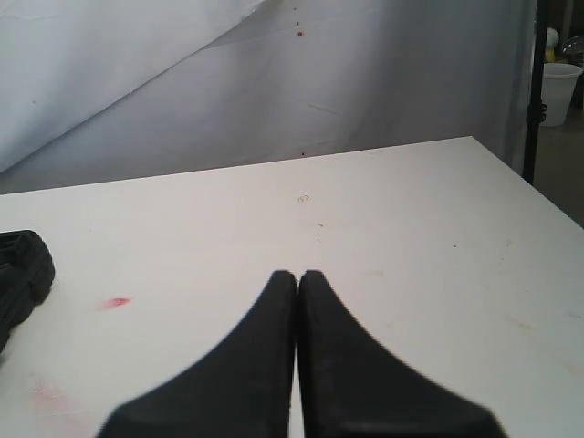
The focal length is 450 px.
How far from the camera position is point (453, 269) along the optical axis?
1.424 feet

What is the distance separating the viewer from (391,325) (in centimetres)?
38.0

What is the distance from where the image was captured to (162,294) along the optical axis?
44.7 centimetres

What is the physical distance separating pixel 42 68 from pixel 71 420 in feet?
2.441

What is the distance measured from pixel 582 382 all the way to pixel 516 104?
781 mm

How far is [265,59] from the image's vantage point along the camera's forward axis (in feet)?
2.936

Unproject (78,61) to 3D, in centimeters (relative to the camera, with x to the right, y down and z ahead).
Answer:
(-40.6, -26.6, 86.7)

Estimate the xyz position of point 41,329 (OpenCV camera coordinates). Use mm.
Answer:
(-230, 119, 418)

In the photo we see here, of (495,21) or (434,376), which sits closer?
(434,376)

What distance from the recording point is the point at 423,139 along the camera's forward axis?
99.6 centimetres

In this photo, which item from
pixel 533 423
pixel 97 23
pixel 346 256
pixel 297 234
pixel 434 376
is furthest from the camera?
pixel 97 23

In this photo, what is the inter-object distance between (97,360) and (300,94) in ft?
2.232

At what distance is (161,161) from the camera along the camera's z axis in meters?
0.983

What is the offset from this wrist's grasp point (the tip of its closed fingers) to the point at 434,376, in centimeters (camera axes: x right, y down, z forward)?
(10.4, 9.5, 21.2)

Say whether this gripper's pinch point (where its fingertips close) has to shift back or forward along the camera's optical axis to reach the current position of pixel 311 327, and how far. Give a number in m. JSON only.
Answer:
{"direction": "back", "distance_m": 0.033}

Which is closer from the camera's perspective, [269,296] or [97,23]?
[269,296]

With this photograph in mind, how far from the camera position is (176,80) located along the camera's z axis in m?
0.902

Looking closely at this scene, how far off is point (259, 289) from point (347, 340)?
36.4cm

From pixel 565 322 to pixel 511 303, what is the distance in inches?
1.61

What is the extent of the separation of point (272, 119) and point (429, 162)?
0.411 metres

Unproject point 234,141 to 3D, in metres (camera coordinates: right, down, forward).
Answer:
(-0.121, -0.128, 0.971)

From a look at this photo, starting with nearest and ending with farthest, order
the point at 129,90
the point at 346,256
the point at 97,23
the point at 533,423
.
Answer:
1. the point at 533,423
2. the point at 346,256
3. the point at 97,23
4. the point at 129,90

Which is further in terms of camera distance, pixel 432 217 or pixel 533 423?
pixel 432 217

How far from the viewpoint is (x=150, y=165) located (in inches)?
38.75

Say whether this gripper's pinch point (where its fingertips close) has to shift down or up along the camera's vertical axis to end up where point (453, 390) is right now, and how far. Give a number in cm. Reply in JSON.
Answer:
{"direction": "down", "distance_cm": 10.0}

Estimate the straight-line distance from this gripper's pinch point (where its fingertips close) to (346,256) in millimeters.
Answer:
354

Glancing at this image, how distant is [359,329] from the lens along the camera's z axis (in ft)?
0.283
